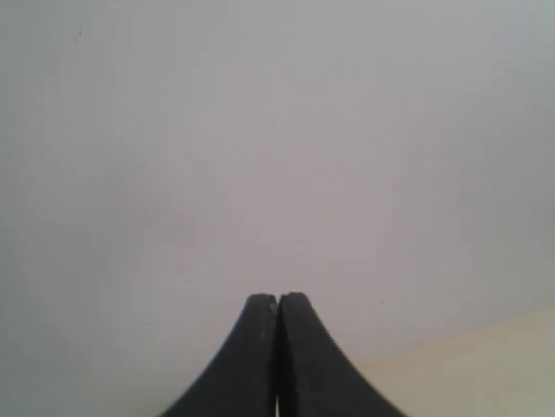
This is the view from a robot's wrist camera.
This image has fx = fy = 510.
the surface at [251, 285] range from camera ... 66 centimeters.
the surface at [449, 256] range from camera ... 66 centimeters.
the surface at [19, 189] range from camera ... 59 centimeters.
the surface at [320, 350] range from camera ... 9 centimeters.
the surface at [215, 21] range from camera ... 53 centimeters.
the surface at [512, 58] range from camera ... 56 centimeters.
